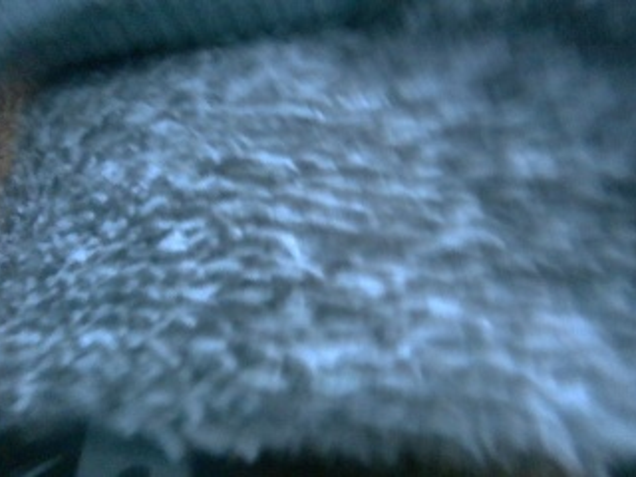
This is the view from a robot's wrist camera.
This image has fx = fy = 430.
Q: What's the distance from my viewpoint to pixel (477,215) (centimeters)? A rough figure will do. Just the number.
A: 8
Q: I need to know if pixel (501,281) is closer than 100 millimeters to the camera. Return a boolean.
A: True
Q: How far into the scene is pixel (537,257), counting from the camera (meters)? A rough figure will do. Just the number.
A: 0.08
